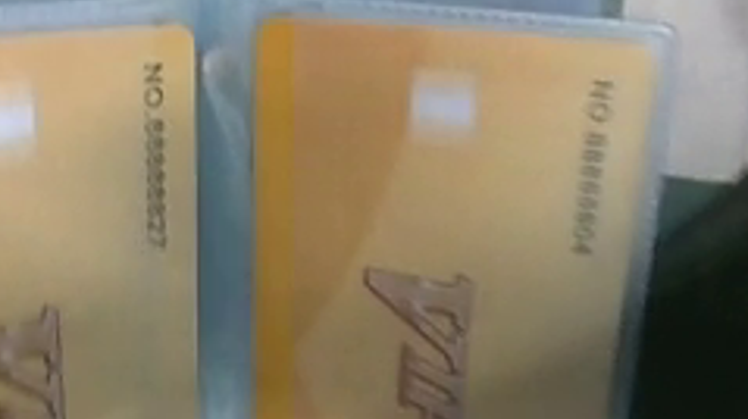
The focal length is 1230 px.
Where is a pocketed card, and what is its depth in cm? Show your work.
Location: (452, 161)
Edge pixels: (254, 277), (641, 302)
Size in the image = √((641 − 254)² + (302 − 277)²) = 388 px
Real size ≈ 5.7 cm
Distance from the camera = focal length × real size / size in the image = 1230 × 5.7 / 388 = 18.1 cm
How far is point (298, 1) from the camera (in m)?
0.170
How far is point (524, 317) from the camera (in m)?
0.181
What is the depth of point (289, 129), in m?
0.173
